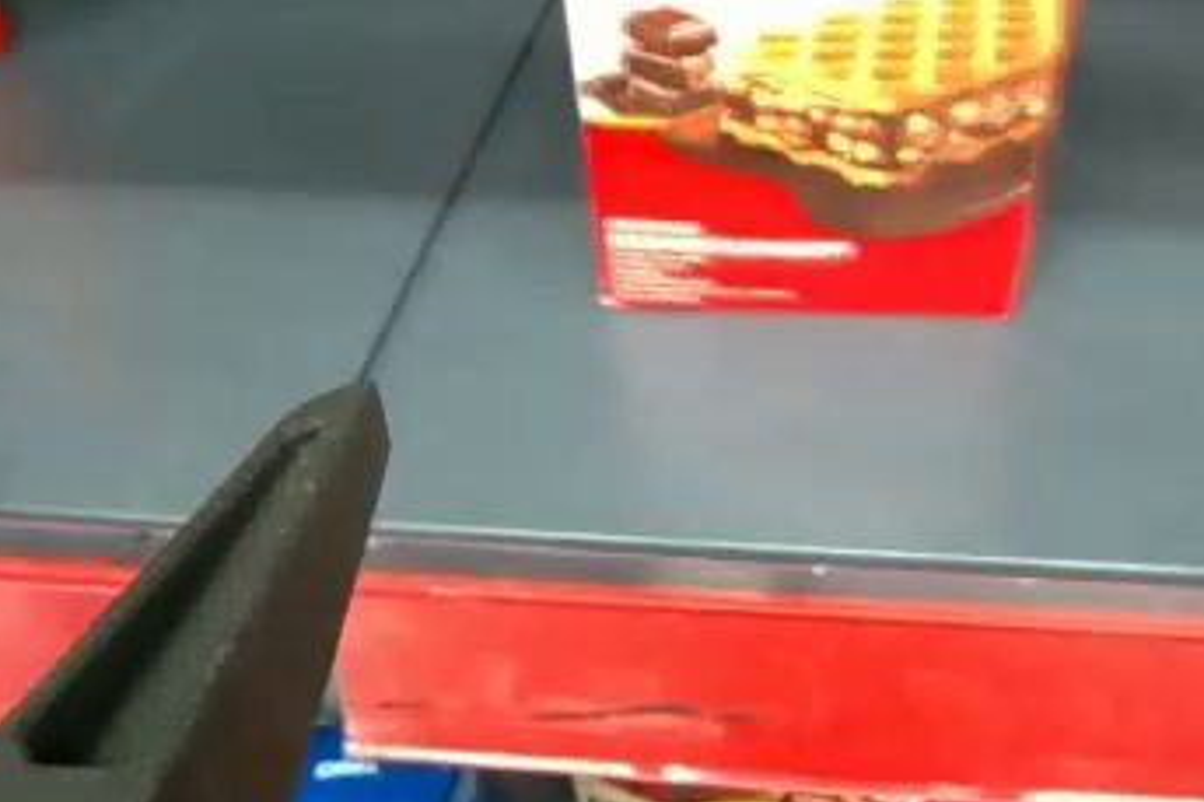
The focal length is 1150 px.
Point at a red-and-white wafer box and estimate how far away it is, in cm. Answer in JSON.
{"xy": [820, 57], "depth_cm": 21.7}
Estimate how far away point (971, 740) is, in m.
0.23
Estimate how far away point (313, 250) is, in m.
0.29
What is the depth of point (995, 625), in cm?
21.0
